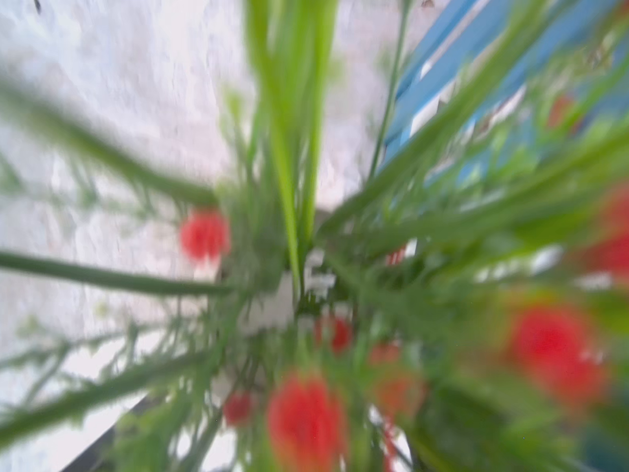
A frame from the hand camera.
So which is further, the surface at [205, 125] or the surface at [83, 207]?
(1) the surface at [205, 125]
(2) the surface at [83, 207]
(1) the surface at [205, 125]
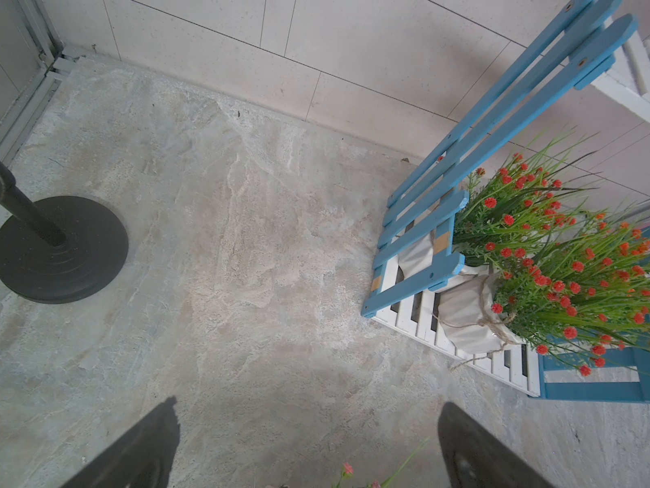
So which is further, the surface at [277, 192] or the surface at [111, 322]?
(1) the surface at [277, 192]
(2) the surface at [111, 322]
(1) the surface at [277, 192]
